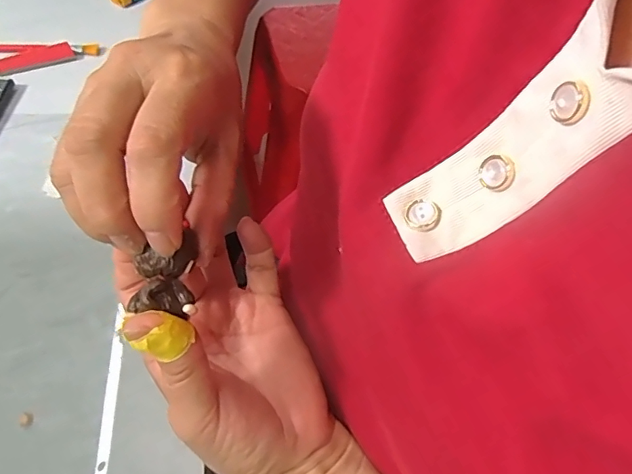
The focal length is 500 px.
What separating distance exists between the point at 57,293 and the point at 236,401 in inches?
6.08

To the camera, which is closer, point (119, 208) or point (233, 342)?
point (119, 208)

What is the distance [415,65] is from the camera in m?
0.20

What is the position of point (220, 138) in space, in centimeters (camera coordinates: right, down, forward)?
(-4.1, -4.3, 21.5)

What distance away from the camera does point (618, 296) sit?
140mm

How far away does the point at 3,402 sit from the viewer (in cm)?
25.4

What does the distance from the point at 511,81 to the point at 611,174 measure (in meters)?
0.05

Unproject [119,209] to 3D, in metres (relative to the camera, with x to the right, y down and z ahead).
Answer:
(-0.068, -0.009, 0.169)

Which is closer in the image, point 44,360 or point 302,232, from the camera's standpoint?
point 302,232

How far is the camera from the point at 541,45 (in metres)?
0.17

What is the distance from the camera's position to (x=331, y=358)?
0.799 ft

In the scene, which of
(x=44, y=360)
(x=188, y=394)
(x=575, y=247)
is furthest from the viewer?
(x=44, y=360)

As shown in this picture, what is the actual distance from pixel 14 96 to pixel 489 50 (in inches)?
14.98

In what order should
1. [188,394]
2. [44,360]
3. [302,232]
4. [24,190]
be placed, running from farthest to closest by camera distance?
[24,190], [44,360], [302,232], [188,394]

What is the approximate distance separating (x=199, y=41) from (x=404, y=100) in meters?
0.10

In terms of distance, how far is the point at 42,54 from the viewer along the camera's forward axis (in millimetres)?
422

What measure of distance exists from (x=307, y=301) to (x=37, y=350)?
6.24 inches

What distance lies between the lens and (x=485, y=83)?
0.600 feet

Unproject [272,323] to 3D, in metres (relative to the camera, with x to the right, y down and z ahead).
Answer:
(-0.022, 0.043, 0.252)

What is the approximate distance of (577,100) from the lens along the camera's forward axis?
0.16 m

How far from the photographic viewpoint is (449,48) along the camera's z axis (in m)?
0.19

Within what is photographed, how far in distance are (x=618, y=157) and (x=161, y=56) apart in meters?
0.15

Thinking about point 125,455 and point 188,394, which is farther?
point 125,455
